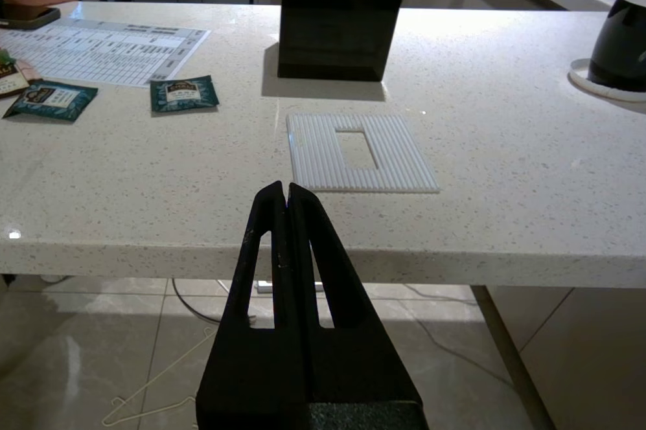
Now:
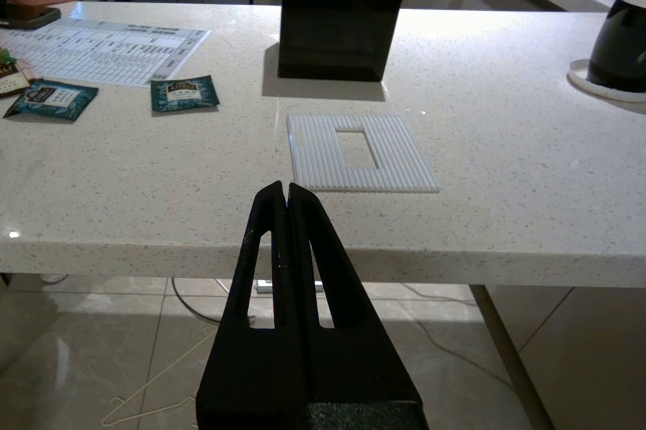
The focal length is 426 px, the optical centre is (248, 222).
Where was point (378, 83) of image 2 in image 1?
[378, 83]
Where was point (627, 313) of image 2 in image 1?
[628, 313]
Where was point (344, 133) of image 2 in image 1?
[344, 133]
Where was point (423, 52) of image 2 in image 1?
[423, 52]
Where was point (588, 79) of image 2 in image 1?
[589, 79]
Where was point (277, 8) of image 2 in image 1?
[277, 8]
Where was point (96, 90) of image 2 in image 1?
[95, 90]
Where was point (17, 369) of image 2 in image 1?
[17, 369]
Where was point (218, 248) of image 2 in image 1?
[217, 249]
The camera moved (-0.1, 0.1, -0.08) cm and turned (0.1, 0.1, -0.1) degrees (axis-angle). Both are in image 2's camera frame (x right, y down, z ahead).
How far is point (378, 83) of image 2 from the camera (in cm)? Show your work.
Same point in image 1: (378, 83)
Lens distortion: small
With the camera's turn undone = (378, 83) rotated by (-0.1, -0.1, 0.1) degrees = (377, 84)
Parallax in x = 377 - 378 = -1 px, too small to triangulate
Depth by eye ≈ 53.4 cm
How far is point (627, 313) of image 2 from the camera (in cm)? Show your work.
Same point in image 1: (628, 313)
Lens distortion: small
With the camera's turn undone = (628, 313) rotated by (-0.1, -0.1, 0.1) degrees = (627, 314)
Parallax in y = 314 - 313 = 1 px, too small to triangulate
Depth by eye ≈ 79.4 cm
